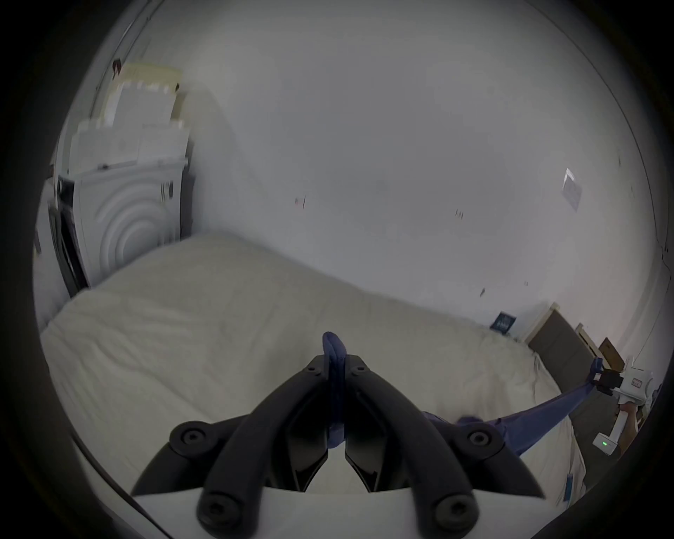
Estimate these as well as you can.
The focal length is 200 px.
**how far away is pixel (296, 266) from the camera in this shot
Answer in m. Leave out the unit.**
0.842

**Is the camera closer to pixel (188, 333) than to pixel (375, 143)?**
yes

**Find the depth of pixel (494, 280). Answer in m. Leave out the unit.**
0.802

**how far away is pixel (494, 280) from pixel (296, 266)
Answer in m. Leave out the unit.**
0.973

